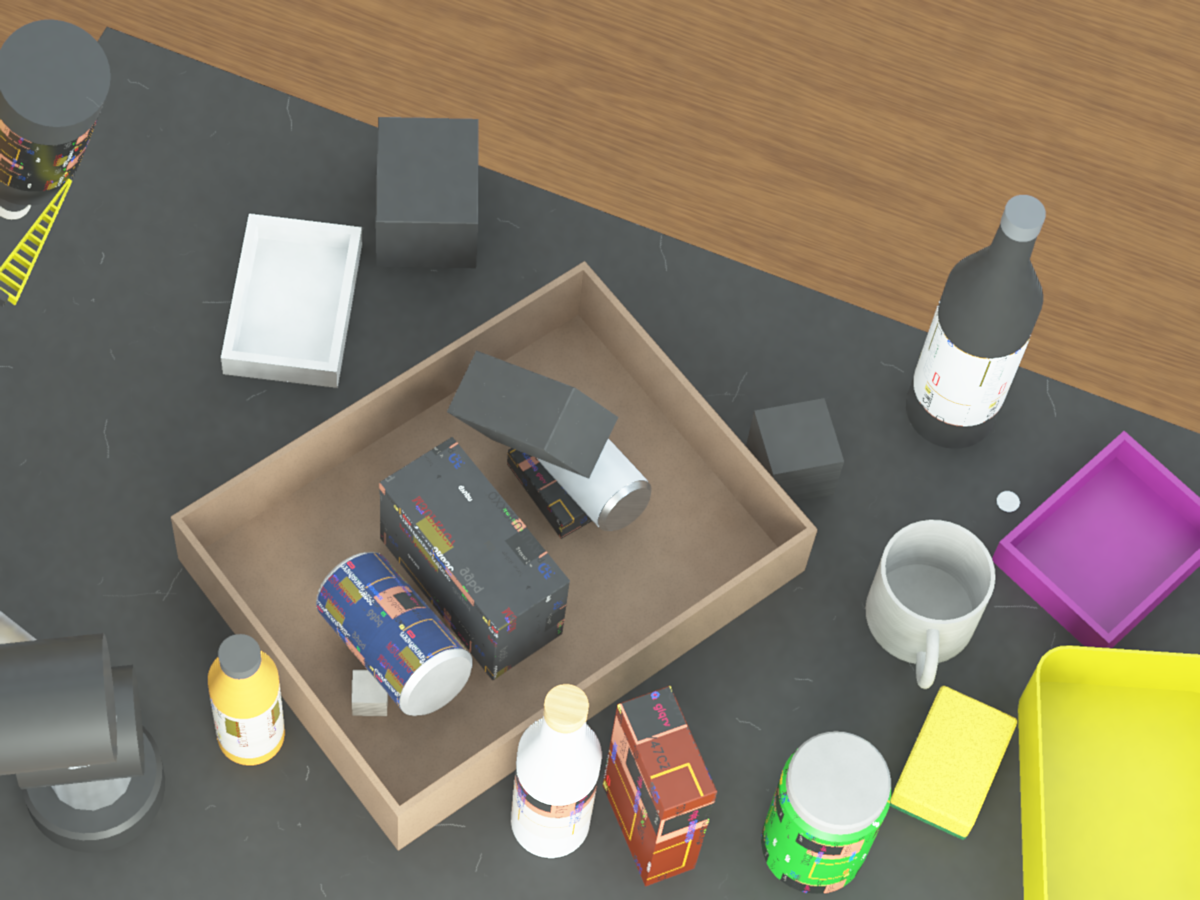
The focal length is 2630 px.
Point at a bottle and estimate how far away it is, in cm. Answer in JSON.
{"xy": [556, 776], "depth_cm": 185.9}
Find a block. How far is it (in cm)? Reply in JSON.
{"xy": [533, 414], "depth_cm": 201.6}
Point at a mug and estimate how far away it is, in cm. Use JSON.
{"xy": [929, 594], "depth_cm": 211.2}
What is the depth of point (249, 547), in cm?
209.4
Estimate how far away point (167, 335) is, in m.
2.182
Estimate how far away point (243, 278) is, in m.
2.181
